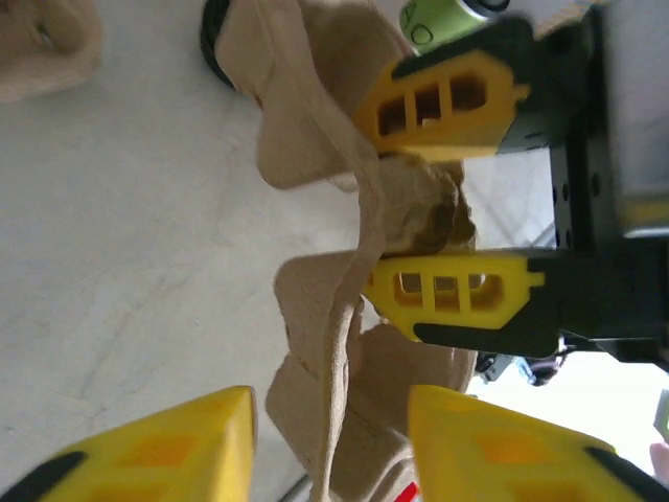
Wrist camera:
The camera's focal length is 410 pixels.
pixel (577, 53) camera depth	9.6 cm
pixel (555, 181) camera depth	14.4 cm
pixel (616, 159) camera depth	9.1 cm
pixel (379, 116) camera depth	12.7 cm
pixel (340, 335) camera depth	9.7 cm
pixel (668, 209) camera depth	8.5 cm
